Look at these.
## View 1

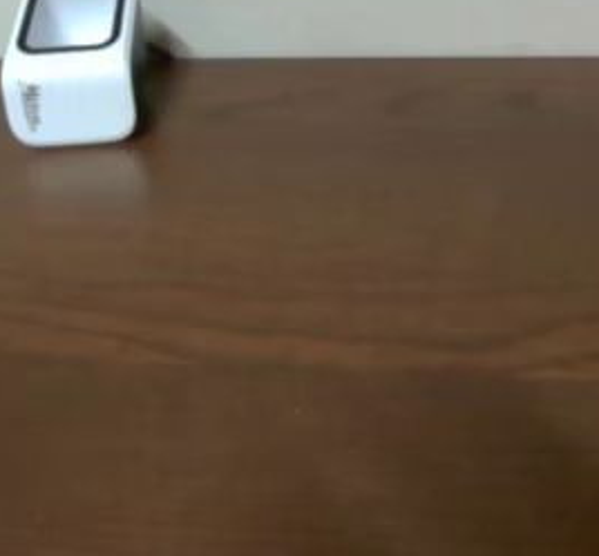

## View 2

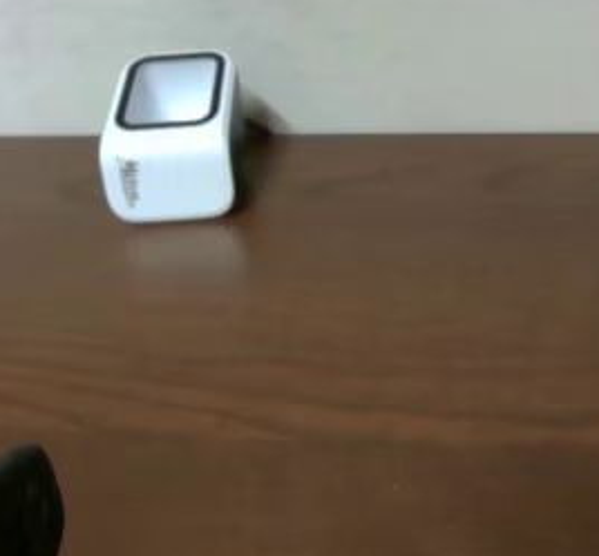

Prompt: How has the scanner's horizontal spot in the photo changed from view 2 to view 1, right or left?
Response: Left

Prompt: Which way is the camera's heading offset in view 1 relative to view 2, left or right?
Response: Right

